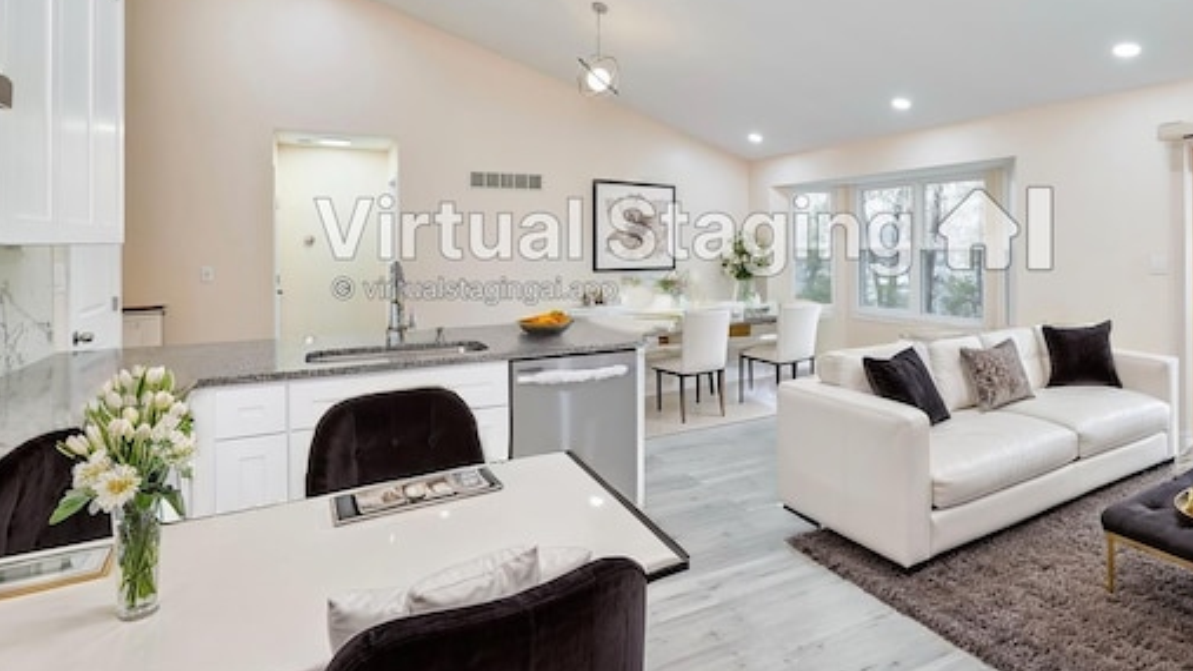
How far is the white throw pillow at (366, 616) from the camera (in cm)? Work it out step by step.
Endpoints: (327, 635), (408, 592)
True span ~ 12.1 cm
Span in pixels = sqrt((408 - 327)**2 + (635 - 592)**2) = 92 px
Focal length ~ 670 px
Distance = focal length * true span / span in pixels = 670 * 12.1 / 92 = 88.1 cm
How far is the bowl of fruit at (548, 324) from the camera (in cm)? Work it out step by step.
Endpoints: (520, 330), (572, 317)
True span ~ 27.2 cm
Span in pixels = sqrt((572 - 520)**2 + (330 - 317)**2) = 54 px
Distance = focal length * true span / span in pixels = 670 * 27.2 / 54 = 337.5 cm
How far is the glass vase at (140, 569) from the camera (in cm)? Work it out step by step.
Endpoints: (137, 505), (137, 619)
True span ~ 18.0 cm
Span in pixels = 619 - 505 = 114 px
Distance = focal length * true span / span in pixels = 670 * 18.0 / 114 = 105.8 cm
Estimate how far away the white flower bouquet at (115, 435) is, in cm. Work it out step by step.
Endpoints: (120, 370), (120, 516)
True span ~ 22.9 cm
Span in pixels = 516 - 370 = 146 px
Distance = focal length * true span / span in pixels = 670 * 22.9 / 146 = 105.1 cm
